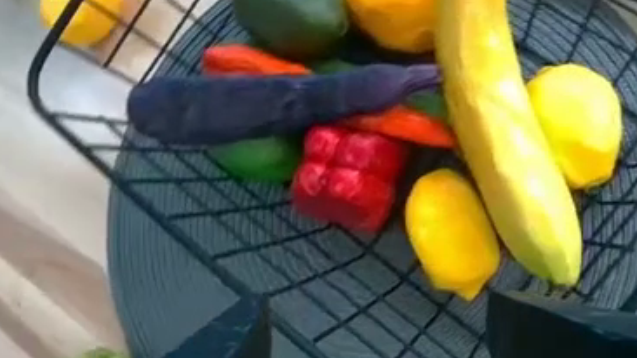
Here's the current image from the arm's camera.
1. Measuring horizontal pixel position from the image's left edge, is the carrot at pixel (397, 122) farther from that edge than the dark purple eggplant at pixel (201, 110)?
yes
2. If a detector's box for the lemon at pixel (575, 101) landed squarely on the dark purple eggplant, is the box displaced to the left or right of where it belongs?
left
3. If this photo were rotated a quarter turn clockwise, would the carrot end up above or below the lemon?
above
